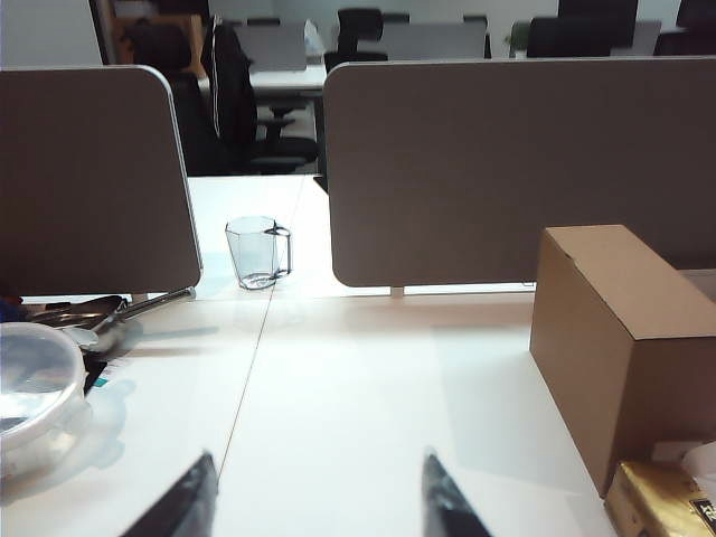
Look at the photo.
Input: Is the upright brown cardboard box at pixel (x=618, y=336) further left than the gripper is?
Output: no
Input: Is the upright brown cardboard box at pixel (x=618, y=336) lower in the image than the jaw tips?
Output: no
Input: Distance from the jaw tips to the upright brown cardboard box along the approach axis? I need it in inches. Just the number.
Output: 10.8
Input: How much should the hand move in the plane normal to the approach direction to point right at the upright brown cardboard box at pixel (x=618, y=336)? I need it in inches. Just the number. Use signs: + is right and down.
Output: 8.3, 6.7
